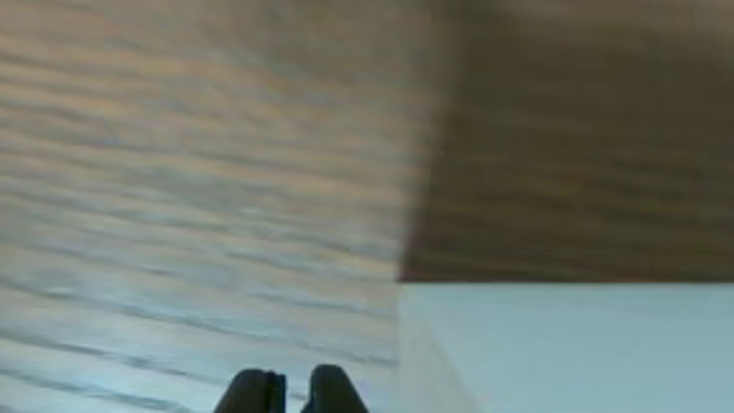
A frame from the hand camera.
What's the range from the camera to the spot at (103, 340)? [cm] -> 20.6 centimeters.
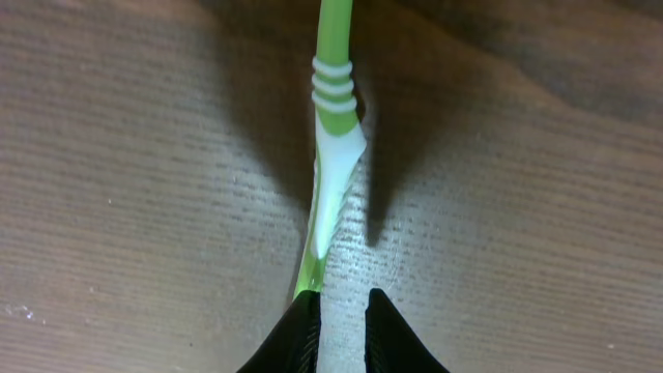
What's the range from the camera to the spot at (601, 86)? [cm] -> 7.4 centimeters.
